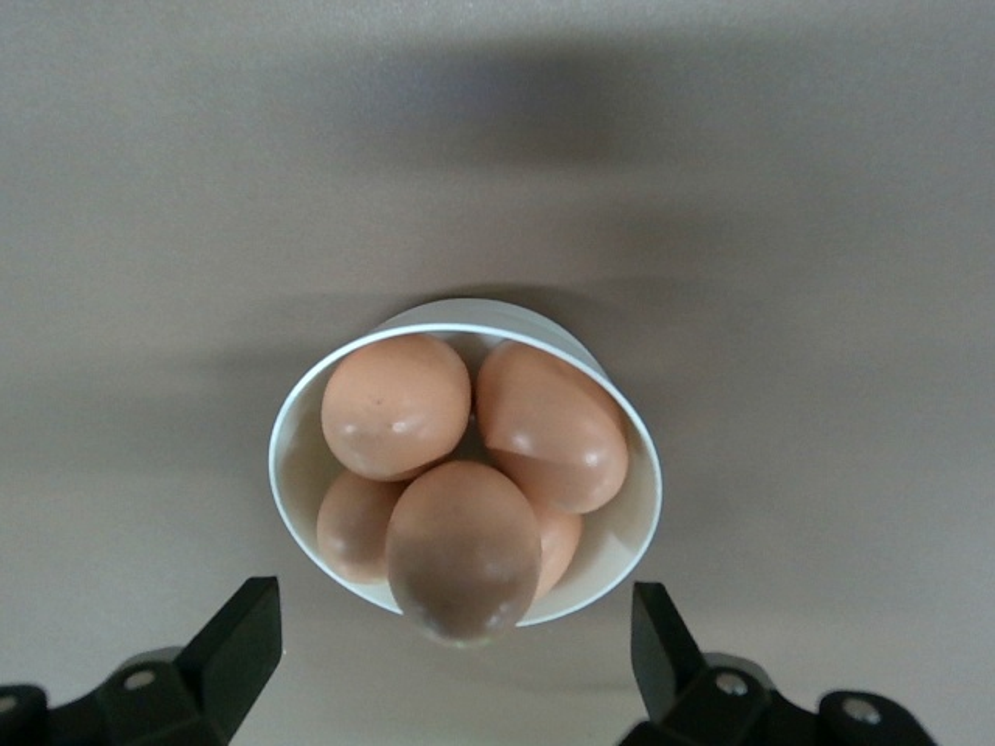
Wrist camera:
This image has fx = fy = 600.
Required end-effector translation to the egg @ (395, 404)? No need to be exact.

Left: 2 cm / up: 5 cm / forward: 1 cm

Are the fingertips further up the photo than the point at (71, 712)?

Yes

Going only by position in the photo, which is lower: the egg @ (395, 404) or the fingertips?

The fingertips

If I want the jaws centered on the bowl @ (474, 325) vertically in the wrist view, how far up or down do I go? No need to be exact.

Up: 7 cm

